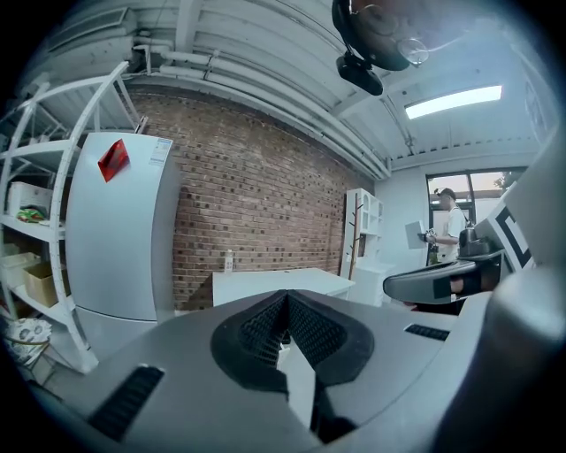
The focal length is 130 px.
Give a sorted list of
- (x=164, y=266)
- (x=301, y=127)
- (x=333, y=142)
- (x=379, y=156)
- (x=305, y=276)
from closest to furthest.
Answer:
(x=164, y=266) < (x=305, y=276) < (x=301, y=127) < (x=333, y=142) < (x=379, y=156)

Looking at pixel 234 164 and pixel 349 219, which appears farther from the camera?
pixel 349 219

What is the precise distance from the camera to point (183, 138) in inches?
34.01

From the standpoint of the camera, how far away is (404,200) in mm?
2123

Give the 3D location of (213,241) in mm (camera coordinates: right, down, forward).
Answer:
(-601, 127, 1057)

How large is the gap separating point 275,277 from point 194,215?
2.888 feet

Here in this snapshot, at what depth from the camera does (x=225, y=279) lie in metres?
0.961

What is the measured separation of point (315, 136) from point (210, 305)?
7.690 ft

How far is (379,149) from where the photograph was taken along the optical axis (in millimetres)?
2031

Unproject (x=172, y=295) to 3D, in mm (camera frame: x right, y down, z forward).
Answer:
(-886, 537, 804)

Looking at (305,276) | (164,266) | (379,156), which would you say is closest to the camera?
(164,266)

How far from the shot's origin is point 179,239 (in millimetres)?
910

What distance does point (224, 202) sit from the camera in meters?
1.095

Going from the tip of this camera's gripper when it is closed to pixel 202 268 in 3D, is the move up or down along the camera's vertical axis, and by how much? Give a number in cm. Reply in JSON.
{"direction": "down", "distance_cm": 29.8}

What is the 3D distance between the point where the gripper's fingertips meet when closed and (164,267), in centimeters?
89.1

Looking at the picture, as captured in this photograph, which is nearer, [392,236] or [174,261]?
[174,261]

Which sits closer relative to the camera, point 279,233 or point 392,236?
point 279,233

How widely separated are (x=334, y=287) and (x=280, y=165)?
1.323 metres

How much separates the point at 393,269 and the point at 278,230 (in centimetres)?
196.9

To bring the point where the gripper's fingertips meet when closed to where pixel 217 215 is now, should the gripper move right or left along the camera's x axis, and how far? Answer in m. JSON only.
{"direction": "left", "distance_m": 0.574}

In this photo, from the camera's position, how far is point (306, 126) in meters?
1.381

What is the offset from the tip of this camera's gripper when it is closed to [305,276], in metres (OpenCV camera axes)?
(0.203, 0.438, 1.166)

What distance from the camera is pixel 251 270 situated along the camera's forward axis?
1.242 meters

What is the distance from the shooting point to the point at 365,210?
1.823 meters

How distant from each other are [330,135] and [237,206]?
1.501 meters

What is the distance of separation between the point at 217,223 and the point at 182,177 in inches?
19.05

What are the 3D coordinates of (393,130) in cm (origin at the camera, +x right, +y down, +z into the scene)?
(174.0, -154.9, 150.2)
